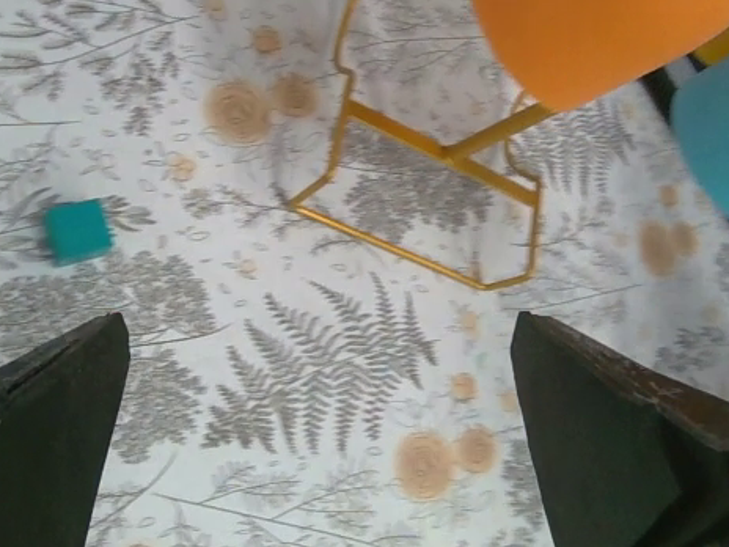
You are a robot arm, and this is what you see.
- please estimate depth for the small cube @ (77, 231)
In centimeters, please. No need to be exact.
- 31 centimeters
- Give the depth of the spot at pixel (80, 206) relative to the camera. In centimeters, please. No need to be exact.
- 31 centimeters
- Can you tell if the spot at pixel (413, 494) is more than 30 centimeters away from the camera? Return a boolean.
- True
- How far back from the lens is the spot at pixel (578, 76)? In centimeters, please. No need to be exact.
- 24 centimeters
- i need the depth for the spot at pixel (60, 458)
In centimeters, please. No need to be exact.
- 11 centimeters
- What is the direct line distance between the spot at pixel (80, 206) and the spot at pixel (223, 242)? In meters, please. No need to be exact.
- 0.08 meters
